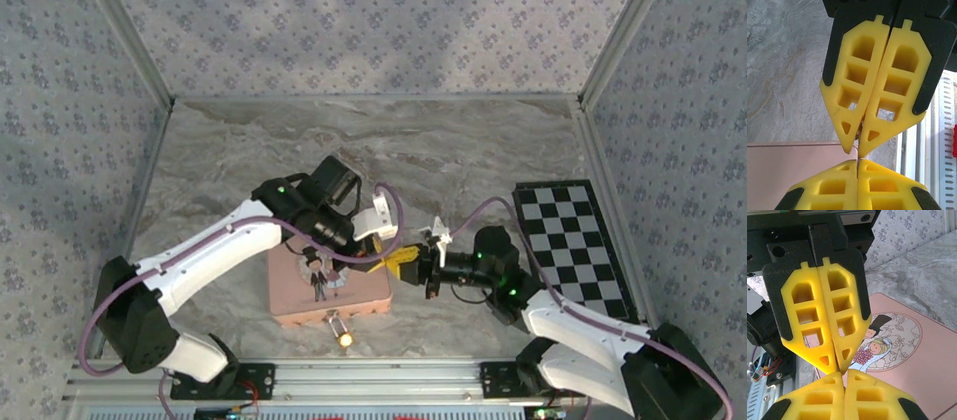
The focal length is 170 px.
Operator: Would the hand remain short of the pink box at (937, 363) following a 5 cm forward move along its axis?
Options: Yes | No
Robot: Yes
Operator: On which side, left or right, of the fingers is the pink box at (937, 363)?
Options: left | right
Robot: right
